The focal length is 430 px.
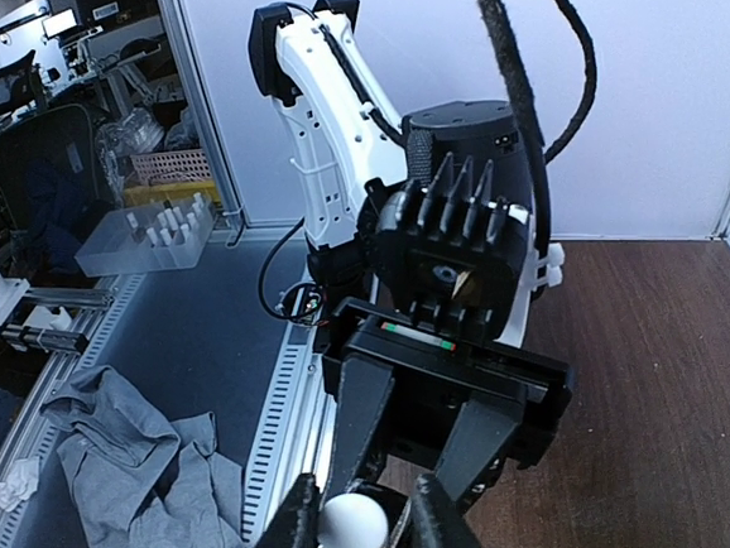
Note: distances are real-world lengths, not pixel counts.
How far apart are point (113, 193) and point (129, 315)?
0.36m

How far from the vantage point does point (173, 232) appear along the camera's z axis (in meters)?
0.76

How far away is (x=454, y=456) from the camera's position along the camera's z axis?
0.416ft

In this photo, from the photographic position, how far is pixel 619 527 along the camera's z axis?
1.170 ft

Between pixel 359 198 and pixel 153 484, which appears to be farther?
pixel 153 484

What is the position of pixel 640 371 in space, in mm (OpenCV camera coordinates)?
(377, 135, 492)

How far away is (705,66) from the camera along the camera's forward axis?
49.4 cm

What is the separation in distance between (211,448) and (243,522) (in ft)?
0.33

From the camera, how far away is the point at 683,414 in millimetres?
432

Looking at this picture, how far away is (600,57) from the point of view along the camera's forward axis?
1.744 ft

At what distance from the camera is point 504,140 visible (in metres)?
0.18

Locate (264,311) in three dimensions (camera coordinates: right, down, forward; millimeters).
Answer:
(-158, 59, 662)

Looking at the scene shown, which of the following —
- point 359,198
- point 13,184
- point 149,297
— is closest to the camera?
point 359,198

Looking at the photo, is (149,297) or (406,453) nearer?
(406,453)

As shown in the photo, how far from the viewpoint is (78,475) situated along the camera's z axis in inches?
16.17

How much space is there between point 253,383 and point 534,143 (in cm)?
53.8

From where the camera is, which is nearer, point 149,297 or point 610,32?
point 610,32

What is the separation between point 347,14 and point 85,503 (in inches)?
23.57

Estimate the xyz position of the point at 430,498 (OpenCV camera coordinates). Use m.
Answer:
(0.014, 0.047, 0.082)

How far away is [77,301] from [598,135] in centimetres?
100.9

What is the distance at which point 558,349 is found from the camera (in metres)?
0.55

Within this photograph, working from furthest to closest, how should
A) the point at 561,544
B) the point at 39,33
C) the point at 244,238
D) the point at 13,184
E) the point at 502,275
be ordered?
the point at 39,33 → the point at 13,184 → the point at 244,238 → the point at 561,544 → the point at 502,275

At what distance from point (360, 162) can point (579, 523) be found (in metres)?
0.43
